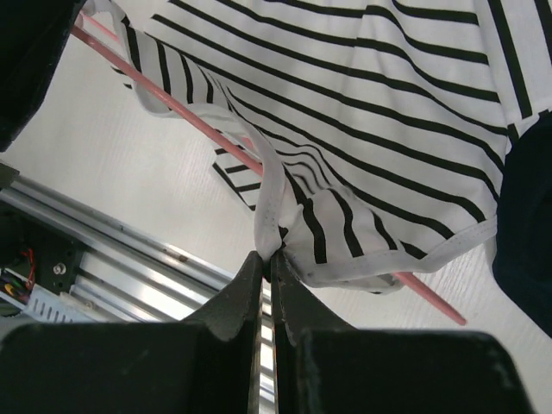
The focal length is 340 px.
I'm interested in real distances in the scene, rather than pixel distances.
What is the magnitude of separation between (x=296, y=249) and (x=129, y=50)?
16.3 cm

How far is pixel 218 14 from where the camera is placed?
30.3 cm

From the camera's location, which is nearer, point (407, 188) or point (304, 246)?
point (304, 246)

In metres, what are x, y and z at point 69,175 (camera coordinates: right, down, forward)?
(-0.242, -0.040, 0.392)

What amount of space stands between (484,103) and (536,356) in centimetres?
22.4

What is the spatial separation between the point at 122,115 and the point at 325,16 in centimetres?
23.7

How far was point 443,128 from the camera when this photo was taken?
21.2cm

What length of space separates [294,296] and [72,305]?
400 mm

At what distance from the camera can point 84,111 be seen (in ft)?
1.248

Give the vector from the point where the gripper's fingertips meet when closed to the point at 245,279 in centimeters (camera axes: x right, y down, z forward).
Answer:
(-0.6, 0.2, -4.3)

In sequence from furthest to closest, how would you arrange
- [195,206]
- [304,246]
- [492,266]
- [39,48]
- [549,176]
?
[195,206], [492,266], [549,176], [304,246], [39,48]

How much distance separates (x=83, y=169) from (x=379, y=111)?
13.08 inches

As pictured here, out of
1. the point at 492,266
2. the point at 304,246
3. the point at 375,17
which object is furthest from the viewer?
the point at 492,266

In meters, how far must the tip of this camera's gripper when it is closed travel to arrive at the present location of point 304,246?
0.020

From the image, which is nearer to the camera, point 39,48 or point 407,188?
point 39,48

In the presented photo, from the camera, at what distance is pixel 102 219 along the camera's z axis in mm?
386

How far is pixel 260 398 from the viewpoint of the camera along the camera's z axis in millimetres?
85

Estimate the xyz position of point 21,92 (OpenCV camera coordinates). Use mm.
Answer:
(-88, -40, 115)

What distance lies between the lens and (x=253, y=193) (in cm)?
33.3

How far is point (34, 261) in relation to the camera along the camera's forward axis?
39.8 cm

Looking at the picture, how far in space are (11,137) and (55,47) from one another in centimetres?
3.7

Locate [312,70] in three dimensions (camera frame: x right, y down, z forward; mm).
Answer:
(30, -114, 274)

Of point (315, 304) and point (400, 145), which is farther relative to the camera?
point (400, 145)

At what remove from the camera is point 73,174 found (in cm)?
39.0

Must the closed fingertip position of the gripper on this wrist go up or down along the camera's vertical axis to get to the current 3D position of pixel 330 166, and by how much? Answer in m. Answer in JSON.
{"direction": "up", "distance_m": 0.054}

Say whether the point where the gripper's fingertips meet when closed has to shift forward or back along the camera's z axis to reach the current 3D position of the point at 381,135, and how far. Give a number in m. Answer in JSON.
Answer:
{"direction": "forward", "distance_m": 0.083}

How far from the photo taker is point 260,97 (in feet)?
0.980
